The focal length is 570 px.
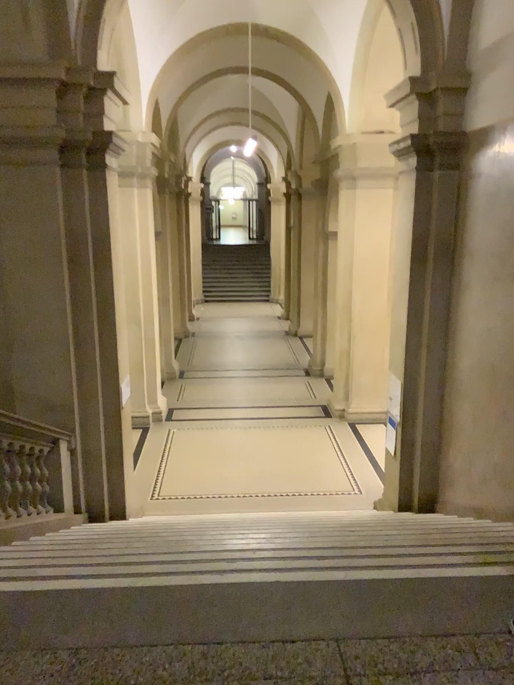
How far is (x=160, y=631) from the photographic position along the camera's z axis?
5.83 feet

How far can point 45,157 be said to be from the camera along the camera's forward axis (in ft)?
15.9

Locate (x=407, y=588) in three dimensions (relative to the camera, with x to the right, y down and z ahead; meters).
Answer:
(0.53, 0.89, 1.98)

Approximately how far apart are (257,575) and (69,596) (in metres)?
0.66

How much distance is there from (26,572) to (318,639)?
109 cm

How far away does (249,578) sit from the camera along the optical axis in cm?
204

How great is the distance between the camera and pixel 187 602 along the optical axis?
6.29 ft

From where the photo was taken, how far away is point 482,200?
4.67 m

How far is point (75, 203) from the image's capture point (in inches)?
196

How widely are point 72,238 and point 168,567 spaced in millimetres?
3583

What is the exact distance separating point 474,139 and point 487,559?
3645 mm

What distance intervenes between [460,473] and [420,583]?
3.18 meters

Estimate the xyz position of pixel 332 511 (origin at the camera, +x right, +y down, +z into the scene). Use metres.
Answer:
(0.67, 1.56, 5.00)

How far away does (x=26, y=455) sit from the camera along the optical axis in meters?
4.20

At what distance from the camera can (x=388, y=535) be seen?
3.00 metres

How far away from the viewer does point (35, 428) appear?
4215 millimetres

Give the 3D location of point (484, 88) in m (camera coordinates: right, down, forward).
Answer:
(1.83, -1.97, 4.53)
